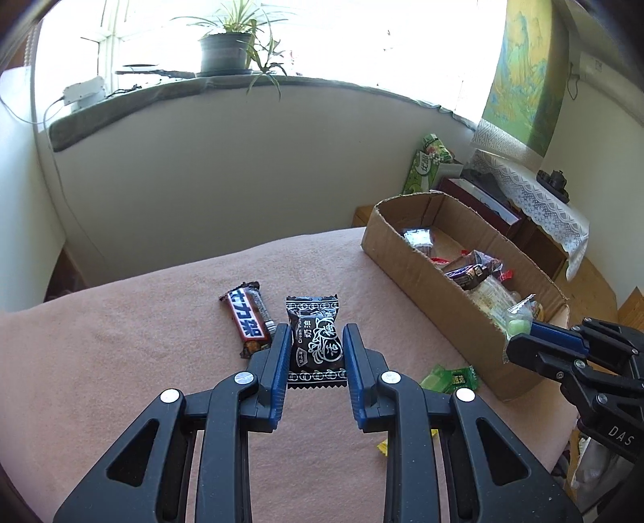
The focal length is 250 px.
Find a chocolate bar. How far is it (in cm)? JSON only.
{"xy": [248, 318], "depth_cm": 19.5}
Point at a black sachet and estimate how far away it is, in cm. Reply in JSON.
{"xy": [316, 334], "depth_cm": 11.5}
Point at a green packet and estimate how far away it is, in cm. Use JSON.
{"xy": [449, 378], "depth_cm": 18.0}
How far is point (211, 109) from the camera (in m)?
0.44
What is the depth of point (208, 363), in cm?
17.7
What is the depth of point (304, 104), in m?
0.53
